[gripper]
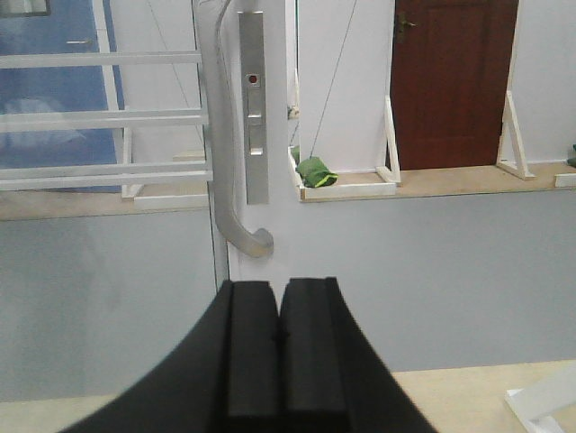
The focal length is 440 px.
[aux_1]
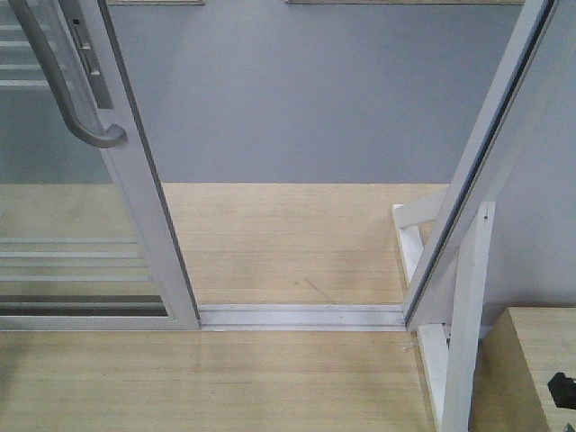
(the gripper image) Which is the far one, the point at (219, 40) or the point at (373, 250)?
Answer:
the point at (373, 250)
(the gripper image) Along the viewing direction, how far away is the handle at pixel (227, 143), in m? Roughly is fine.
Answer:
0.49 metres
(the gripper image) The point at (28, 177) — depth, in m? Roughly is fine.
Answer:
0.53 metres
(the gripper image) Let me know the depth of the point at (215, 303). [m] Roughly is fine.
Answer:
0.10 metres
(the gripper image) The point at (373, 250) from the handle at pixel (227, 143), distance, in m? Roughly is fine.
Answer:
1.75 metres
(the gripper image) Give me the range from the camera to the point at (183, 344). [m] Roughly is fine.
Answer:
0.09 metres
